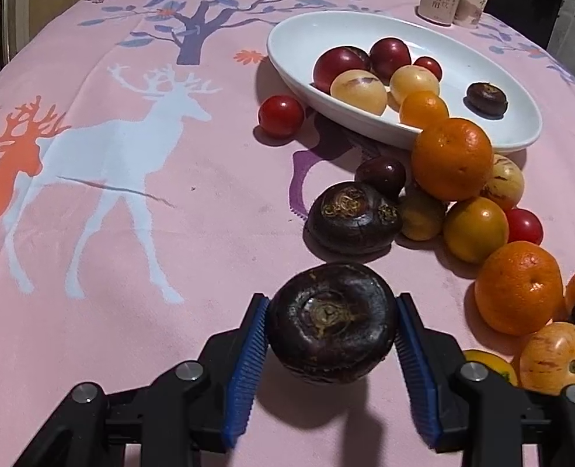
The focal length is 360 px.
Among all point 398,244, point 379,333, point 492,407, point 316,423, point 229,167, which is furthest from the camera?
point 229,167

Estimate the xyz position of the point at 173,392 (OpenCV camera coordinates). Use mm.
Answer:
(-27, 36, 73)

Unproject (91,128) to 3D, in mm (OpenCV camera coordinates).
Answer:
(-144, -73, 225)

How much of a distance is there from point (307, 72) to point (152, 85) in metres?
0.136

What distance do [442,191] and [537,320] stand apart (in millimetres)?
81

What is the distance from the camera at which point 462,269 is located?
0.182 meters

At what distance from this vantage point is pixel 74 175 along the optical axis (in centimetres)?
19.8

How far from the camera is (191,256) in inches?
6.86

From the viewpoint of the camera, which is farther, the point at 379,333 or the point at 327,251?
the point at 327,251

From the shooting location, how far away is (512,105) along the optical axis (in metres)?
0.285

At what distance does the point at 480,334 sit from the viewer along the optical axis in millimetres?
156

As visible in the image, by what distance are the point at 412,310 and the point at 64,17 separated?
0.599 meters

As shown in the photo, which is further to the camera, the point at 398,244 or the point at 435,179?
the point at 398,244

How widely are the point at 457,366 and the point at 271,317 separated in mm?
58

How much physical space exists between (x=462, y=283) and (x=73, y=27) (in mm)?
529

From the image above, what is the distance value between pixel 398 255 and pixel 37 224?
8.21 inches

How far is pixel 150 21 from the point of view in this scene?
381 millimetres

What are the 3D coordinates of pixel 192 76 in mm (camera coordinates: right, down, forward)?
(-88, -138, 292)

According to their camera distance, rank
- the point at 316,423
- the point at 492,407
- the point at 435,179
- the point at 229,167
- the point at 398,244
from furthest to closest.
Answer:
1. the point at 229,167
2. the point at 398,244
3. the point at 435,179
4. the point at 316,423
5. the point at 492,407

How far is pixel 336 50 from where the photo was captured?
24.5cm

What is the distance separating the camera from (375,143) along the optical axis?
241 mm

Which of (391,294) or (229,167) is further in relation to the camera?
(229,167)

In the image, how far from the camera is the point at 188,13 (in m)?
0.398
